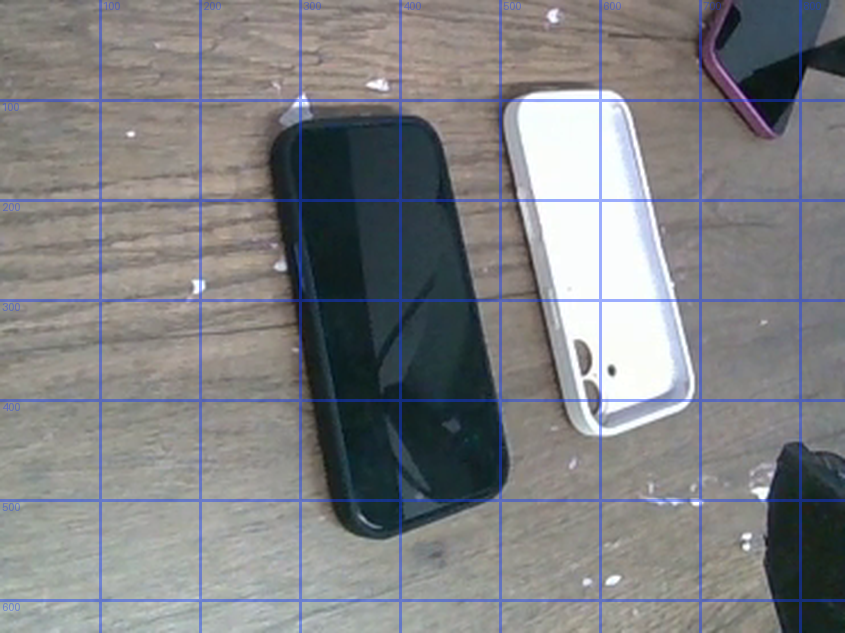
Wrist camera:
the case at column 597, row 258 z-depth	40.9 cm
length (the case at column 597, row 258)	15.4 cm
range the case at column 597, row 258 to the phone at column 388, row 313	12.7 cm
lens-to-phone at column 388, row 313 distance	33.2 cm
